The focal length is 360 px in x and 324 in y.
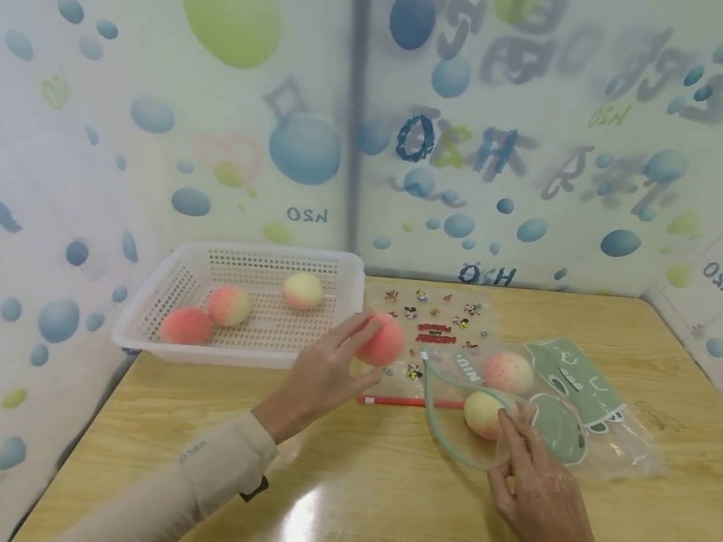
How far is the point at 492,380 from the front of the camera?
0.55 m

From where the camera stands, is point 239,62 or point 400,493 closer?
point 400,493

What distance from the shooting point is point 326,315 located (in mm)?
709

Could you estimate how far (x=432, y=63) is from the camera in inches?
20.54

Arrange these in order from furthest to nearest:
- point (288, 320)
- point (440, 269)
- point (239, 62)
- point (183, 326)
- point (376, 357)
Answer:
1. point (440, 269)
2. point (288, 320)
3. point (183, 326)
4. point (239, 62)
5. point (376, 357)

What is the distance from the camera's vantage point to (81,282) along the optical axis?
1.614 ft

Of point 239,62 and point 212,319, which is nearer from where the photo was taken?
point 239,62

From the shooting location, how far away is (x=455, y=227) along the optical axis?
0.70 m

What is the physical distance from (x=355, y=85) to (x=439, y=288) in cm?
45.1

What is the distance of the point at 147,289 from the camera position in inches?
23.15

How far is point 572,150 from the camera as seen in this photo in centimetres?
58.4

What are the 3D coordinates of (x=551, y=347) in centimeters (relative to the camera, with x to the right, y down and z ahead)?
(34.2, 15.3, 63.1)

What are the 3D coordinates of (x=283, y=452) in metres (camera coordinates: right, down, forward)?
(-0.103, 0.267, 0.481)

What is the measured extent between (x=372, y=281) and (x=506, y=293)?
0.30 meters

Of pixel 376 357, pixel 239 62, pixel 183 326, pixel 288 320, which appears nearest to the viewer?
pixel 376 357

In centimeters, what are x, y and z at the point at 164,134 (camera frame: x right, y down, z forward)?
(-31.3, -24.2, 58.3)

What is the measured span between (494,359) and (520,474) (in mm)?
225

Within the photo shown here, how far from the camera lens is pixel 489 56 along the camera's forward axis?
1.658ft

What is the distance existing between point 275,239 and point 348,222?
0.520 feet

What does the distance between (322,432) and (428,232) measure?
444mm

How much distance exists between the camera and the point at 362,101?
543 mm

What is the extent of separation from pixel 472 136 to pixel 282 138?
1.021ft

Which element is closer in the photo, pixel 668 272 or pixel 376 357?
pixel 376 357
